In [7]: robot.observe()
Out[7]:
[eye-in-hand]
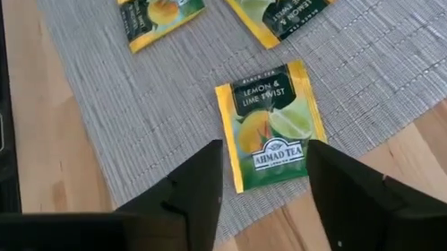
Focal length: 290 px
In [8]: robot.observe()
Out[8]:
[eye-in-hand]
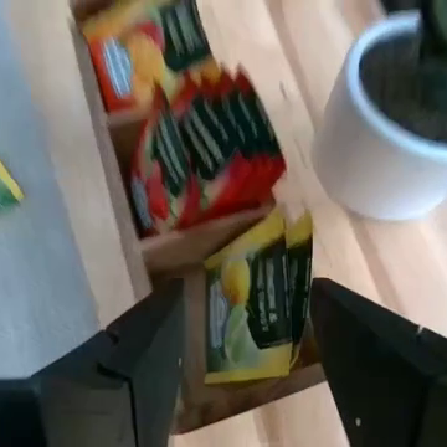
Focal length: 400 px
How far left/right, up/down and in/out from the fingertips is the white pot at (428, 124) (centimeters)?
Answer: right 9.4; up 3.2; forward 10.7
